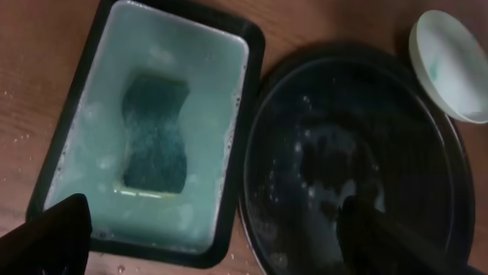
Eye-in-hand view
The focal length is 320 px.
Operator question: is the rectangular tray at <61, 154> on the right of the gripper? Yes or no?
no
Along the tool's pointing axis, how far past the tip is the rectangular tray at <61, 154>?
approx. 18.6cm
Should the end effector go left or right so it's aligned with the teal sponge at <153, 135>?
left
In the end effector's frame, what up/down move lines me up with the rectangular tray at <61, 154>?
down by 11.2cm
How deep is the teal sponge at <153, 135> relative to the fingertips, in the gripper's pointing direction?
approx. 21.7cm
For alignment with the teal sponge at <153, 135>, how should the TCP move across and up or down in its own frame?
left by 6.4cm, down by 11.1cm
